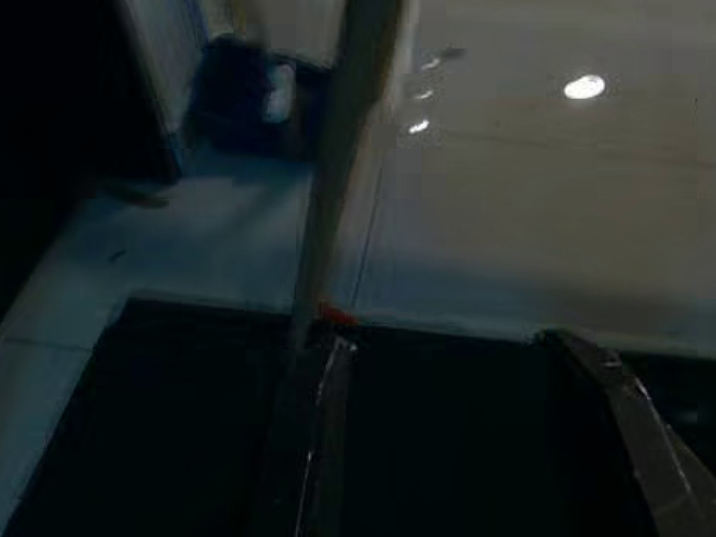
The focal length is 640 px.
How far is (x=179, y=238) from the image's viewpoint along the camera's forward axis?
1050mm

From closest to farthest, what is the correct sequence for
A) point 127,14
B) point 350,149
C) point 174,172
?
point 350,149 < point 127,14 < point 174,172

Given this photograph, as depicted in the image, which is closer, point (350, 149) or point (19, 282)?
point (350, 149)

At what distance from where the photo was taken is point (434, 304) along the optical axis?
96.0cm

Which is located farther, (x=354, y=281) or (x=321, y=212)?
(x=354, y=281)

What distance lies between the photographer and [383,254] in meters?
1.027

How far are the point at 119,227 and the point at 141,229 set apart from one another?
0.035 metres

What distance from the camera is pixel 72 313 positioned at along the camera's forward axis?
96.3cm

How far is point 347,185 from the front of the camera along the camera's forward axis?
2.329ft

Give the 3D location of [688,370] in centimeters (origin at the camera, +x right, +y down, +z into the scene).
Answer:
(46.3, 14.2, 87.2)

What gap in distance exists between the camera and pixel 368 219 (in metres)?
1.072

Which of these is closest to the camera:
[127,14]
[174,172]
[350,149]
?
[350,149]

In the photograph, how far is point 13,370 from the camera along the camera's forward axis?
0.911 metres

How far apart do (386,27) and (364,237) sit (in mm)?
498

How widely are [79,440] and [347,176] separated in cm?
48.9

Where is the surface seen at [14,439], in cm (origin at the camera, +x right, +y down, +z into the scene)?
(-43.6, 21.8, 85.3)

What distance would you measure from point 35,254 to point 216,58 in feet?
1.491

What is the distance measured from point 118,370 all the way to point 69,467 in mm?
137

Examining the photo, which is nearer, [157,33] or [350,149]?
[350,149]

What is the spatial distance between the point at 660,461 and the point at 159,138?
1083 mm

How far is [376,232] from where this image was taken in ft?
3.458

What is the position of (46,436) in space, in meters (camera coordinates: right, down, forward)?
(-0.397, 0.215, 0.852)

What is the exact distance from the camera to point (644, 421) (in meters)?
0.079
